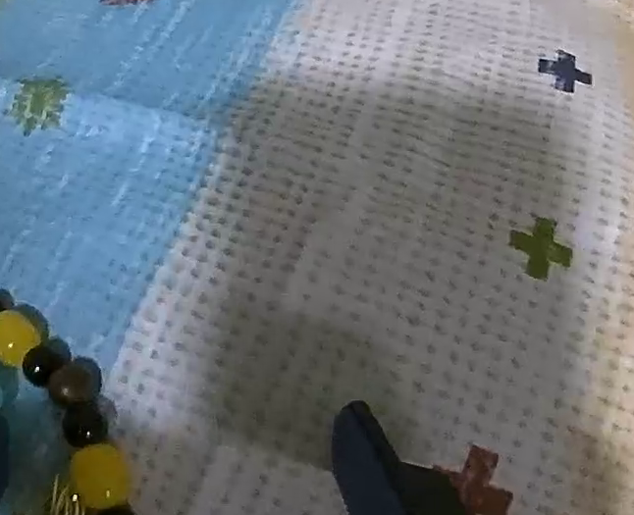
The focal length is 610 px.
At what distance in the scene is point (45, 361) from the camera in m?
0.126

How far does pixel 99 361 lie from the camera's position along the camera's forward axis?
0.131 meters

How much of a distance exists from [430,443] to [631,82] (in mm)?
129

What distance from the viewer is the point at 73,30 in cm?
17.8

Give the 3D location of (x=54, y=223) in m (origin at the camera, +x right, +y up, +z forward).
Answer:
(-0.068, 0.009, 0.146)

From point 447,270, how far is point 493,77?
6.4 cm

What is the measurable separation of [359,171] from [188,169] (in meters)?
0.044

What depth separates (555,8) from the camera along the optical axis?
181 millimetres

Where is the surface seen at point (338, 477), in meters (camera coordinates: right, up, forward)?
(0.005, -0.043, 0.114)

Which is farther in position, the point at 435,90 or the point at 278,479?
the point at 435,90

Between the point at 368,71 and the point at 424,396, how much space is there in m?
0.091

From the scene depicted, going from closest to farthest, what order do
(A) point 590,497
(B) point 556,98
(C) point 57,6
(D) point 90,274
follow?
(A) point 590,497 < (D) point 90,274 < (B) point 556,98 < (C) point 57,6

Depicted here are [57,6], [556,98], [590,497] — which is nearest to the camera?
[590,497]

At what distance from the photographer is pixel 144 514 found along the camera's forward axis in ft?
0.384

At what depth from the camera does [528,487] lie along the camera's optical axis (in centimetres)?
12.0

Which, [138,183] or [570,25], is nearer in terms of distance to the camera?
[138,183]

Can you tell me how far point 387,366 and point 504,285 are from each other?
3.4 cm

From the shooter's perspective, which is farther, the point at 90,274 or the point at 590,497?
the point at 90,274

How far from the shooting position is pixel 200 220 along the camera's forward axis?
146mm

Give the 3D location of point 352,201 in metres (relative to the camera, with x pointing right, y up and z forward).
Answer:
(0.009, 0.014, 0.148)

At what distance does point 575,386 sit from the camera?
0.129m

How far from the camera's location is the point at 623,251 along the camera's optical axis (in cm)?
14.2
